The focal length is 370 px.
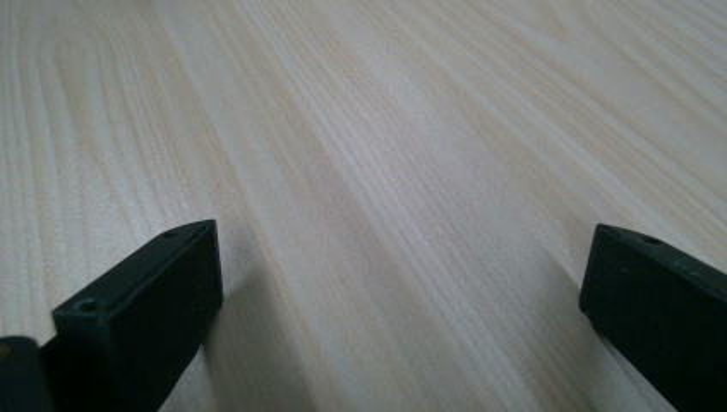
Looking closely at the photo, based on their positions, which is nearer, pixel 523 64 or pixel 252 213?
pixel 252 213

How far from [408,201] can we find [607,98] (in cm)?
8.1

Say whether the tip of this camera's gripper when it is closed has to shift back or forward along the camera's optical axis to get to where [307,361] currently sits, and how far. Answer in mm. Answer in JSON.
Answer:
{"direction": "back", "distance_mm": 22}

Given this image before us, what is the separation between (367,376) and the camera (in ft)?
0.291

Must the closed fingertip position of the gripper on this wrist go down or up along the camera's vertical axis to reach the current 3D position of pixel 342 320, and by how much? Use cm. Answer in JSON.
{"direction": "down", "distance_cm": 2.3}

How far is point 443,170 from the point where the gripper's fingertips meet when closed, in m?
0.023

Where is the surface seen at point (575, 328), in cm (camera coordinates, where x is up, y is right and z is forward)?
(-3.1, 5.3, 9.3)

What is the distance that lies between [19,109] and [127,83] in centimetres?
3.6

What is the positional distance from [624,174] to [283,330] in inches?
4.33

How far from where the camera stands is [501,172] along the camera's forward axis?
114mm

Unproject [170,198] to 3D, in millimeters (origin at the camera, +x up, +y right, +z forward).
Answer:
(2, -58, 111)

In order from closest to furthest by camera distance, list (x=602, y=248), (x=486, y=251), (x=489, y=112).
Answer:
(x=602, y=248)
(x=486, y=251)
(x=489, y=112)

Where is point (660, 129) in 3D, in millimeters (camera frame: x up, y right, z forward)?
(25, 97, 121)

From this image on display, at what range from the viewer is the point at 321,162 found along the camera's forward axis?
11.7 centimetres

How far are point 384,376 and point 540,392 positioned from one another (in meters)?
0.037

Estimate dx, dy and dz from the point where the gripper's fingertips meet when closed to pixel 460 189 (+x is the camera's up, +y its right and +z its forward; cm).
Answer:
(1.1, 2.0, -0.1)

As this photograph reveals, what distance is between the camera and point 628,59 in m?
0.135

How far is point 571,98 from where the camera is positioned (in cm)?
12.7

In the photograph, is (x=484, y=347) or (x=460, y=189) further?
(x=460, y=189)

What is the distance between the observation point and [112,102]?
12.9cm

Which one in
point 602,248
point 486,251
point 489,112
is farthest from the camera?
point 489,112

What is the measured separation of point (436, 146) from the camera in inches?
4.67

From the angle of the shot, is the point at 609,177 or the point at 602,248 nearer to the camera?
the point at 602,248

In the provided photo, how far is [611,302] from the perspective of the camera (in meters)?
0.076

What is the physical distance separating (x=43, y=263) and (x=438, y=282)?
109 mm

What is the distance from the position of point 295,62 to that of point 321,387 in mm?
108

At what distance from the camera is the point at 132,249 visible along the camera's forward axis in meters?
0.104
